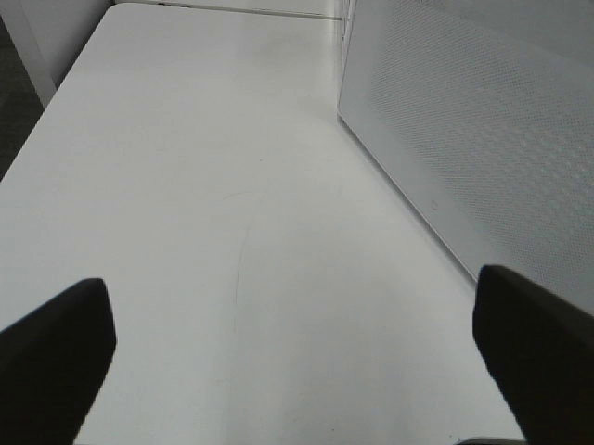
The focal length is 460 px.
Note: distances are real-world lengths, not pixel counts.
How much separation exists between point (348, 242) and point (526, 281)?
0.338 meters

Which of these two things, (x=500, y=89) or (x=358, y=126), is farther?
(x=358, y=126)

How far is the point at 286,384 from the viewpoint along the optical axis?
0.354 m

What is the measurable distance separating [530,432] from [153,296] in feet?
1.130

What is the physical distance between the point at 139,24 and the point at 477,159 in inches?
21.17

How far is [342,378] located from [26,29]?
0.524 m

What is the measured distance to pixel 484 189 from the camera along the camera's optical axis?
369 mm

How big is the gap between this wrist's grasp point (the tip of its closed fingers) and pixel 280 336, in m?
0.270

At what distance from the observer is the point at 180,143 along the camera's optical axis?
0.520 meters

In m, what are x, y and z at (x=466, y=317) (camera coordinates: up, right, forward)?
(-0.100, 0.148, 0.399)

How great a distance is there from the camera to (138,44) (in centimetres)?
64.4

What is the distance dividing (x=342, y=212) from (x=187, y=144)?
0.194 meters

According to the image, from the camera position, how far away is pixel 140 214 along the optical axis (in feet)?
1.482

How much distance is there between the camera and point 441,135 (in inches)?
15.65

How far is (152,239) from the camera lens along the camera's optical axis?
0.433 m

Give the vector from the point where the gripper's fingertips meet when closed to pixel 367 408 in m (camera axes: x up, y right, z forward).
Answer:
(-0.123, 0.054, 0.226)

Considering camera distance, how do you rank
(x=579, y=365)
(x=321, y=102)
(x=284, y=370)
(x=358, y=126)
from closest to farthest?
(x=579, y=365) → (x=284, y=370) → (x=358, y=126) → (x=321, y=102)

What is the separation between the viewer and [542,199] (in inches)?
12.58

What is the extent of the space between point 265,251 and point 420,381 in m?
0.172

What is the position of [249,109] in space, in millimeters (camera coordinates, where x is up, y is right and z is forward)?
(114, -57, 565)

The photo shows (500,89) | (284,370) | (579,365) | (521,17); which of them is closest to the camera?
(579,365)

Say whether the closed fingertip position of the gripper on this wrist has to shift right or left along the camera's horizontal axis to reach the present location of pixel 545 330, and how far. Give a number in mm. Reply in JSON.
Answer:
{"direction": "right", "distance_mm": 50}

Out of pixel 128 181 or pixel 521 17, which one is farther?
pixel 128 181

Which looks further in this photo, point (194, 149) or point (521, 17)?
point (194, 149)

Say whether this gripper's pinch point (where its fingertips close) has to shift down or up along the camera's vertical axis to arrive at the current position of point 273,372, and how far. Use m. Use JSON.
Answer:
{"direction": "down", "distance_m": 0.101}

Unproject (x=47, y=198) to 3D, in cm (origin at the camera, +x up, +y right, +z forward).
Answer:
(0.3, -24.5, 45.8)

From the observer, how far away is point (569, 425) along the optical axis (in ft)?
0.281
